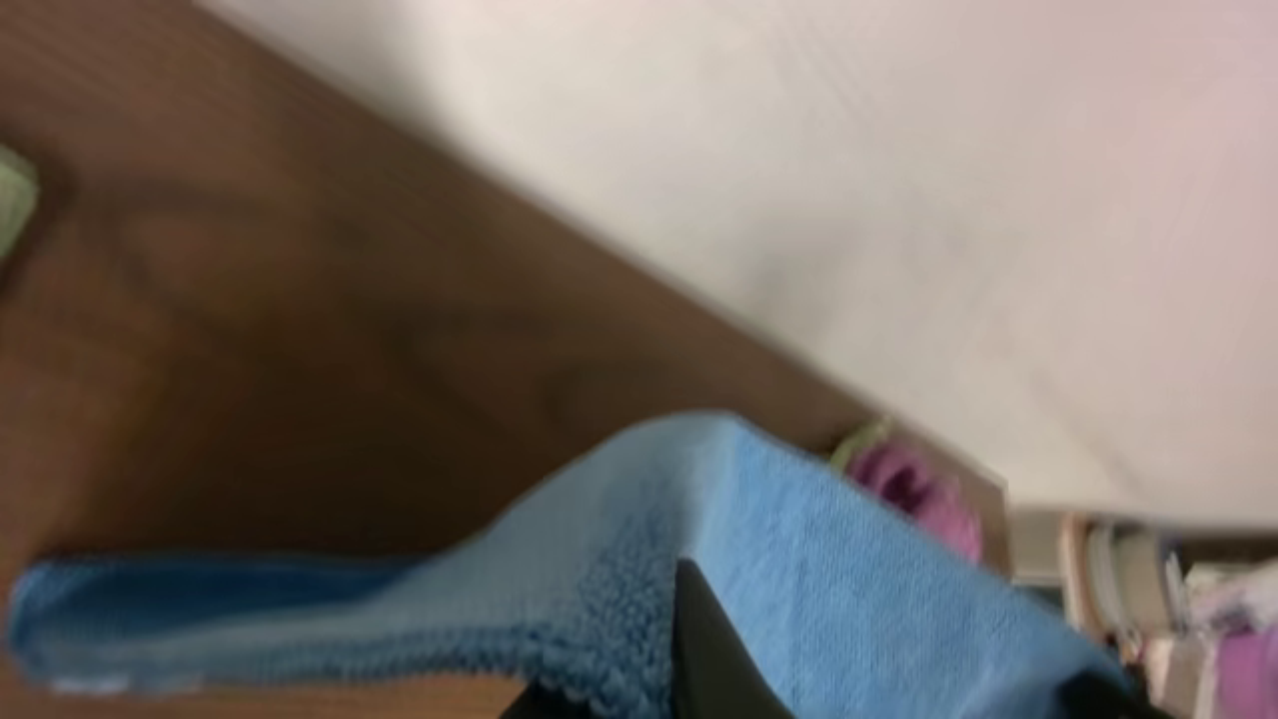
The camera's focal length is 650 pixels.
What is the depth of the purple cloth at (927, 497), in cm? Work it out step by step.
True span ~ 11.2 cm
Edge pixels: (863, 452), (979, 534)
Apparent span = sqrt((979 - 863)**2 + (534 - 452)**2) = 142 px
Distance from the camera = focal length * true span / apparent span = 650 * 11.2 / 142 = 51.3 cm
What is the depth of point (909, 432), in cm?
71.4
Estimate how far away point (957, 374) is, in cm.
62.8
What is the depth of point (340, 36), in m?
0.297
